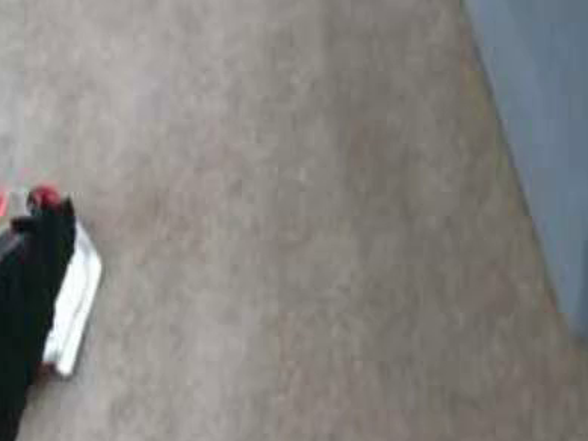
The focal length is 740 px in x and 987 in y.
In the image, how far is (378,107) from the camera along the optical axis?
56.2cm

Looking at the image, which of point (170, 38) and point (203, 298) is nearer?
point (203, 298)

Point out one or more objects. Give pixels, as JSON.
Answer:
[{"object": "red-and-white wrapper", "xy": [76, 290]}]

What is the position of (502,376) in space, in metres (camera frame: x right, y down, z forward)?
(0.121, 0.068, 0.422)

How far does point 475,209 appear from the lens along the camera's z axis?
49.3 centimetres

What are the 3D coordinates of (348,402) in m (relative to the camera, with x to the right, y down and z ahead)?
(0.033, 0.080, 0.430)

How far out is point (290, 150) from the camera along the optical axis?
1.814ft

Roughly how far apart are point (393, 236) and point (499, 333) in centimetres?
8.9

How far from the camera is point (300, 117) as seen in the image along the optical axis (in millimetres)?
570

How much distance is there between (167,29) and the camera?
663 millimetres

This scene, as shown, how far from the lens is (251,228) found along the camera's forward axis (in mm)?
516

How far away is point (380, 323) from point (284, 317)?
61 millimetres

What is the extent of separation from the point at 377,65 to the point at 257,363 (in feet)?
0.742

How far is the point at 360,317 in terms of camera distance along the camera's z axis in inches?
18.11

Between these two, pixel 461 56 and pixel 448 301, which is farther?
pixel 461 56

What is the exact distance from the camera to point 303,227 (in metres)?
0.510

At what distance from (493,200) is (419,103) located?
9.3 centimetres
